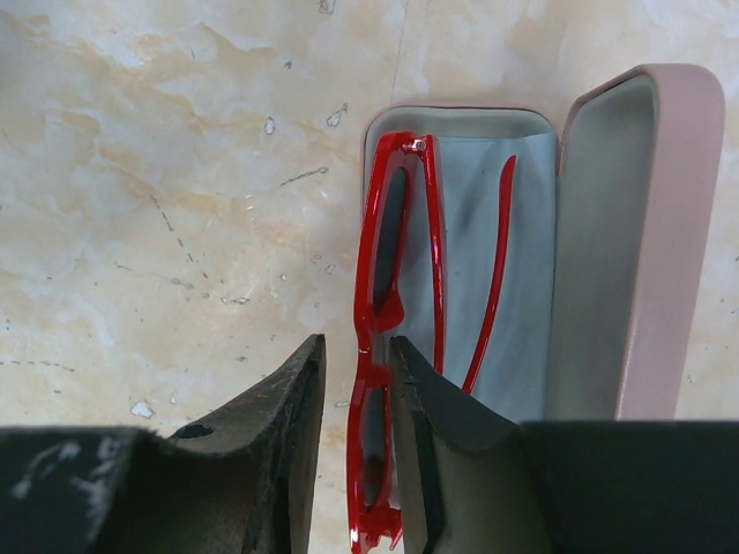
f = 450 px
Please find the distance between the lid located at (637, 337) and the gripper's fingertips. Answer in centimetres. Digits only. 8.1
